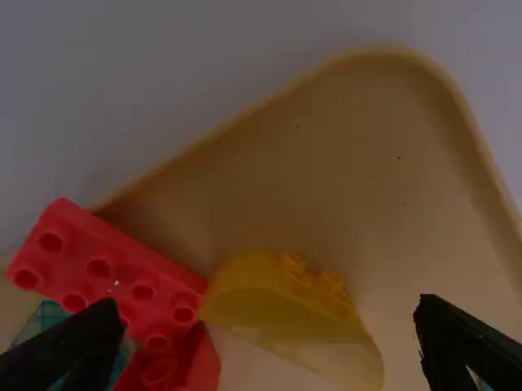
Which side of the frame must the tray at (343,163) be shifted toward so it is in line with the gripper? Left.
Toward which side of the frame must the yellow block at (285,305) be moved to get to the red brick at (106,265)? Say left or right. Left.
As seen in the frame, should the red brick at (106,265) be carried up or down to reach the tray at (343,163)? Up.
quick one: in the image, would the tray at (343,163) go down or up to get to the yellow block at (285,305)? Down.
